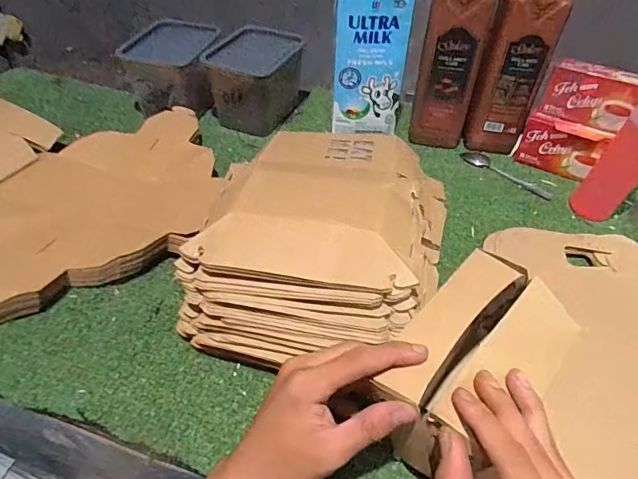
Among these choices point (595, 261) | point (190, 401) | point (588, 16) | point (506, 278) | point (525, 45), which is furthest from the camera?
point (588, 16)

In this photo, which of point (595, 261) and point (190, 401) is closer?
point (190, 401)

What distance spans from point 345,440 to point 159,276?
0.280m

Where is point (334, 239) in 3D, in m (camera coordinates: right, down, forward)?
(0.013, 0.000, 0.359)

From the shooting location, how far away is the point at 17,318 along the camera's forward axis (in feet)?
1.379

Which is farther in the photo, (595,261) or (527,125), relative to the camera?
(527,125)

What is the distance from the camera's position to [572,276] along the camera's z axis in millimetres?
464

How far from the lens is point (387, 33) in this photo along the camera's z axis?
1.857 feet

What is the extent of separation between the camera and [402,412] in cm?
27.0

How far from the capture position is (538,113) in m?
0.585

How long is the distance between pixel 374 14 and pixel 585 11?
381 millimetres

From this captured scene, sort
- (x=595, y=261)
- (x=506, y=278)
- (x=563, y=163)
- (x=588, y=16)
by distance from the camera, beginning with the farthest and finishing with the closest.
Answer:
(x=588, y=16)
(x=563, y=163)
(x=595, y=261)
(x=506, y=278)

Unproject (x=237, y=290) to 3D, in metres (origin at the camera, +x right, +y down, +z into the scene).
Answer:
(-0.066, 0.041, 0.363)

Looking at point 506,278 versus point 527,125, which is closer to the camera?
point 506,278

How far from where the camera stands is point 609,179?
1.684ft

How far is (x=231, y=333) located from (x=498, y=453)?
0.218 m

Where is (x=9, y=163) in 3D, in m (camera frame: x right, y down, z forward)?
(-0.383, -0.094, 0.553)

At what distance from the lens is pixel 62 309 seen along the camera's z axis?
0.438 m

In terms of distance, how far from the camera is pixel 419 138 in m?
0.647

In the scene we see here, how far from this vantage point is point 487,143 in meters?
0.633

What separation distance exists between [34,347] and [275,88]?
16.78 inches

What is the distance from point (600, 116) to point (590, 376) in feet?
1.126

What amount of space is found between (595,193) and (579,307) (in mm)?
168
